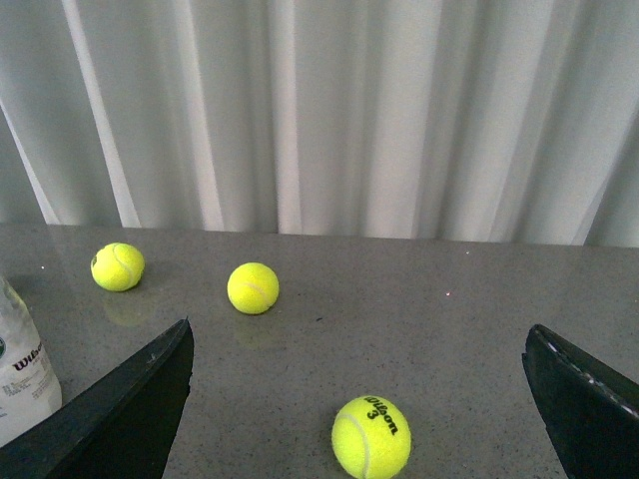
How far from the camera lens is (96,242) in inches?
26.98

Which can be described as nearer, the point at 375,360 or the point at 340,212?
the point at 375,360

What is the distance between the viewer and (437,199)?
71.4 centimetres

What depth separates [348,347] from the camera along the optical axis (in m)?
0.483

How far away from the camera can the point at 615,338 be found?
50.6 cm

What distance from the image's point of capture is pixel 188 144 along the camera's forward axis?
2.194ft

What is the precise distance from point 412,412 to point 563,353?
355 millimetres

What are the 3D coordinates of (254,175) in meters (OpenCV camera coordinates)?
(-0.116, -0.122, 0.701)

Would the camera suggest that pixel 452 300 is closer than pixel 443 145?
Yes

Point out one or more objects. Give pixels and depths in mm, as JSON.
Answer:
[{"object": "ball", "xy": [370, 436], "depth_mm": 314}]

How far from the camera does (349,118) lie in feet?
2.088

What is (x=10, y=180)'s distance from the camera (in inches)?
28.28

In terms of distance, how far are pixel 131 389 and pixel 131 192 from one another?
69.8cm

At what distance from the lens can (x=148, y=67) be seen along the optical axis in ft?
2.004

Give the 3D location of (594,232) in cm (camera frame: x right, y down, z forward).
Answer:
(50.2, -2.3, 72.1)

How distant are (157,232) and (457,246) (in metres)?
0.540

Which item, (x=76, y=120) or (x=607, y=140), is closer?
(x=607, y=140)

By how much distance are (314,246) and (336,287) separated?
122 mm
